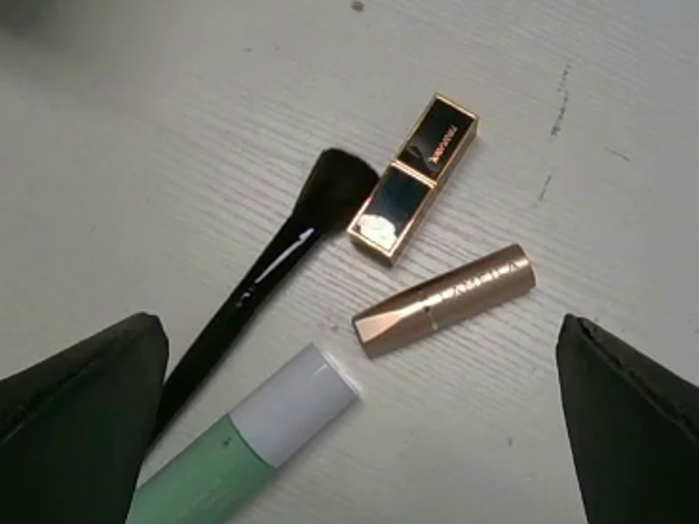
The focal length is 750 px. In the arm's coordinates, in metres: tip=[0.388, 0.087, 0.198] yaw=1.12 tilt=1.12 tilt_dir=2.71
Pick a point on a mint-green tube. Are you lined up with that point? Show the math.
Mint-green tube: pixel (232, 460)
Spot straight below the gripper: (393, 388)
Offset right in the image ~ -0.063 m
Offset up in the image ~ -0.030 m
Image right, in the arm's axes = (cos(yaw), sin(yaw)) = (cos(1.12), sin(1.12)) = (0.436, 0.900)
Image up, in the arm's axes = (-sin(yaw), cos(yaw)) = (-0.900, 0.436)
Move = offset right * image right + offset up * image up = -0.063 * (0.436, 0.900) + (-0.030) * (-0.900, 0.436) = (0.000, -0.070) m
Goal = tip + move = (0.388, 0.087) + (0.000, -0.070) = (0.388, 0.017) m
Length of the move = sqrt(0.000**2 + (-0.070)**2) = 0.070 m
Lined up (within 0.02 m)? 0.070 >= 0.02, so no
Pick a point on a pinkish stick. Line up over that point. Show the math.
Pinkish stick: pixel (447, 302)
Spot straight below the gripper: (393, 388)
Offset right in the image ~ 0.023 m
Offset up in the image ~ 0.035 m
Image right, in the arm's axes = (cos(yaw), sin(yaw)) = (cos(1.12), sin(1.12)) = (0.436, 0.900)
Image up, in the arm's axes = (-sin(yaw), cos(yaw)) = (-0.900, 0.436)
Move = offset right * image right + offset up * image up = 0.023 * (0.436, 0.900) + 0.035 * (-0.900, 0.436) = (-0.021, 0.036) m
Goal = tip + move = (0.388, 0.087) + (-0.021, 0.036) = (0.367, 0.123) m
Length of the move = sqrt((-0.021)**2 + 0.036**2) = 0.042 m
Lined up before moving (within 0.02 m)? 0.042 >= 0.02, so no
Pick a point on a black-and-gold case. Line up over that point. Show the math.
Black-and-gold case: pixel (413, 177)
Spot straight below the gripper: (393, 388)
Offset right in the image ~ 0.009 m
Offset up in the image ~ 0.089 m
Image right, in the arm's axes = (cos(yaw), sin(yaw)) = (cos(1.12), sin(1.12)) = (0.436, 0.900)
Image up, in the arm's axes = (-sin(yaw), cos(yaw)) = (-0.900, 0.436)
Move = offset right * image right + offset up * image up = 0.009 * (0.436, 0.900) + 0.089 * (-0.900, 0.436) = (-0.076, 0.047) m
Goal = tip + move = (0.388, 0.087) + (-0.076, 0.047) = (0.312, 0.134) m
Length of the move = sqrt((-0.076)**2 + 0.047**2) = 0.089 m
Lined up before moving (within 0.02 m)? 0.089 >= 0.02, so no
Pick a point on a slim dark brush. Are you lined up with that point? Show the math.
Slim dark brush: pixel (259, 289)
Spot straight below the gripper: (393, 388)
Offset right in the image ~ -0.059 m
Offset up in the image ~ 0.041 m
Image right, in the arm's axes = (cos(yaw), sin(yaw)) = (cos(1.12), sin(1.12)) = (0.436, 0.900)
Image up, in the arm's axes = (-sin(yaw), cos(yaw)) = (-0.900, 0.436)
Move = offset right * image right + offset up * image up = -0.059 * (0.436, 0.900) + 0.041 * (-0.900, 0.436) = (-0.063, -0.035) m
Goal = tip + move = (0.388, 0.087) + (-0.063, -0.035) = (0.325, 0.052) m
Length of the move = sqrt((-0.063)**2 + (-0.035)**2) = 0.072 m
Lined up (within 0.02 m)? 0.072 >= 0.02, so no
